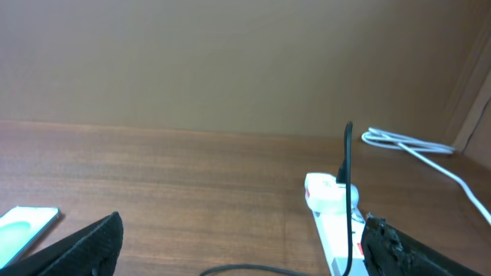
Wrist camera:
Query: Operator question: is the phone to the gripper's left in this view? True or false?
Result: True
Query: In the direction the gripper is pointing, how far off is the phone?
Result: Depth-wise, along the approach, the phone lies in front of the fingers by 175 millimetres.
